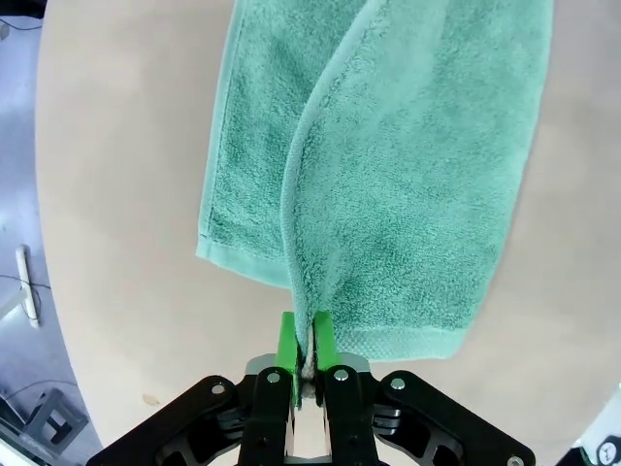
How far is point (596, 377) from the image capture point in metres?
0.245

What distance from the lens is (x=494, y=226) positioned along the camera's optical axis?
0.198 meters

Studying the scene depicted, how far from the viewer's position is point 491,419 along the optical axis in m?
0.271

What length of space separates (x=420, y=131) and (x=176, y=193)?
0.154m

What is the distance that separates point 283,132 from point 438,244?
11.1 centimetres

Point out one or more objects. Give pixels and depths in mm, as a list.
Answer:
- towel [388,175]: 187 mm

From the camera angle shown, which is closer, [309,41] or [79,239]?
[309,41]

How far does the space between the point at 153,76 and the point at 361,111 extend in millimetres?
130

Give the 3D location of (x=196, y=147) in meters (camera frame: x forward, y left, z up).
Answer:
(0.203, 0.069, 0.057)

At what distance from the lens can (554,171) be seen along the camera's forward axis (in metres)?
0.185

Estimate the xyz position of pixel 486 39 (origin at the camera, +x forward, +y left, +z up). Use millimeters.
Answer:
(158, -101, 113)

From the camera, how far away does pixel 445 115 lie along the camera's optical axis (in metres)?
0.176

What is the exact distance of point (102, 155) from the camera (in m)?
0.210

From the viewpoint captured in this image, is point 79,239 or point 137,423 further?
point 137,423

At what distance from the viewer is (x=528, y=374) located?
9.71 inches

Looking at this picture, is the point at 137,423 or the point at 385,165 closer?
the point at 385,165

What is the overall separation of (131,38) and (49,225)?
165 mm

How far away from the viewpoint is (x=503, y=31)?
0.505ft
